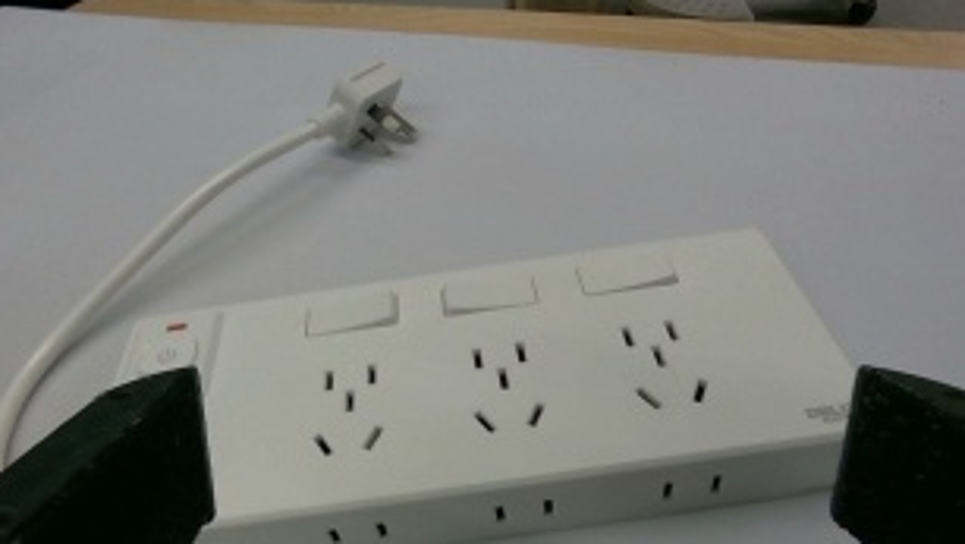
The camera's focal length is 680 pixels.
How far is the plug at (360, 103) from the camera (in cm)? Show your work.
Physical size: about 3.2 cm
Edge pixels: (354, 76), (370, 143)
Size in pixels = sqrt((370 - 354)^2 + (143 - 76)^2) = 69 px
Distance from the camera = focal length * physical size / size in pixels = 680 * 3.2 / 69 = 31.5 cm
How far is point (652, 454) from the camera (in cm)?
17.0
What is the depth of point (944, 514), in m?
0.08
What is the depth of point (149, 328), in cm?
22.5
